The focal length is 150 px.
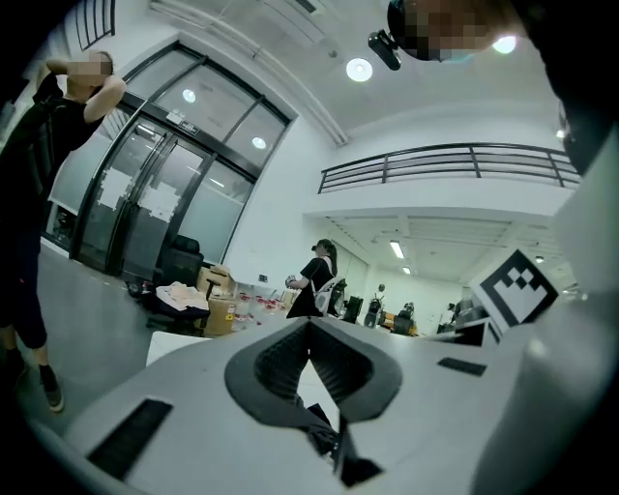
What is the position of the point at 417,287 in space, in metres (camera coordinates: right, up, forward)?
(4.219, -1.609, 4.851)

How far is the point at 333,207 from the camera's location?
2677mm

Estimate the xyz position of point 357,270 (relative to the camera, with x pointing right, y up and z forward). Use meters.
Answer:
(1.852, -0.915, 5.454)

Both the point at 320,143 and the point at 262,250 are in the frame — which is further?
the point at 320,143

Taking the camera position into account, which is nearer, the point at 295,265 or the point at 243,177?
the point at 243,177

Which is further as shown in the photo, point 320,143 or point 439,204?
point 320,143

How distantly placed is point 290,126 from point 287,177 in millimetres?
1379

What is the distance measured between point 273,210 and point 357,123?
308.8 cm

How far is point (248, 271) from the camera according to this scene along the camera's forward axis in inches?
96.76

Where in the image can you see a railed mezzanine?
(445, 160)

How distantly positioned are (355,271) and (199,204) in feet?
16.895

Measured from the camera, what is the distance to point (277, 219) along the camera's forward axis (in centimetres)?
278.2

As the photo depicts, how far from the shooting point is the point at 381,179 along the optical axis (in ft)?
7.590

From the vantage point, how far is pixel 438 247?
287.1 centimetres

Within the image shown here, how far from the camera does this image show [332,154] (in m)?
3.702

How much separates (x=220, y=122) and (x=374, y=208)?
10.548 ft

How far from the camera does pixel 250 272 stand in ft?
8.197

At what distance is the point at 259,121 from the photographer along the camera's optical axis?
2.523 metres
